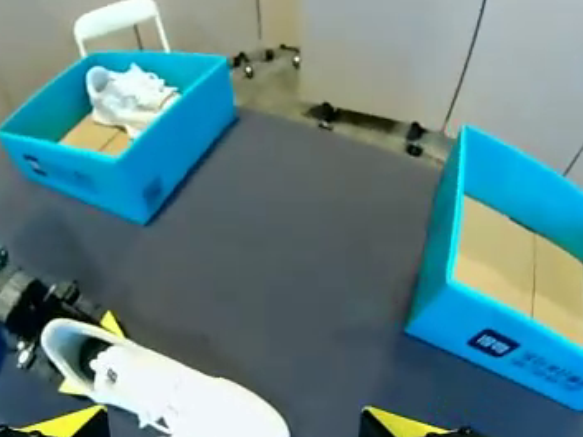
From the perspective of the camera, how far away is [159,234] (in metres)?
0.503

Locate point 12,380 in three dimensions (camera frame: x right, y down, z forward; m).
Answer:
(-0.399, 0.217, 0.339)

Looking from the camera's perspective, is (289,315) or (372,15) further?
(372,15)

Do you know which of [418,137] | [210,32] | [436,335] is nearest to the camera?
[436,335]

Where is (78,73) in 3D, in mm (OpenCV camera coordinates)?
(-453, -357, 633)

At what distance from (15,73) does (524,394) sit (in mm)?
2242

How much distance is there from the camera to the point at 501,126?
63.02 inches

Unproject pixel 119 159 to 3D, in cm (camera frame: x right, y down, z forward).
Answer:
(-21.7, -8.5, 40.8)

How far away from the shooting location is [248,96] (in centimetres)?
209.9

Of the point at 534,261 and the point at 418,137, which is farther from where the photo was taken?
the point at 418,137

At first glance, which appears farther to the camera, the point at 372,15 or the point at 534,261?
the point at 372,15

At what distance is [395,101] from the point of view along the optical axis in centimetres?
173.6

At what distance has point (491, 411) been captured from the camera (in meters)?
0.361

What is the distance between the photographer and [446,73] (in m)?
1.508

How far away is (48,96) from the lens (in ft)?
1.907

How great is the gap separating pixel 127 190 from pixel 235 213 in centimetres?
16.6

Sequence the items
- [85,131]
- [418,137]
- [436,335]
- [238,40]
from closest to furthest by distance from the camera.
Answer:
[436,335]
[85,131]
[418,137]
[238,40]

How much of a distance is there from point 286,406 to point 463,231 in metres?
0.394

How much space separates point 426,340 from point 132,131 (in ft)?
2.048

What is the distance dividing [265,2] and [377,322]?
2.306m

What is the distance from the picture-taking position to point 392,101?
1744 millimetres

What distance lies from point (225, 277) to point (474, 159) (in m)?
0.441

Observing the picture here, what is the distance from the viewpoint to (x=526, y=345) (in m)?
0.317
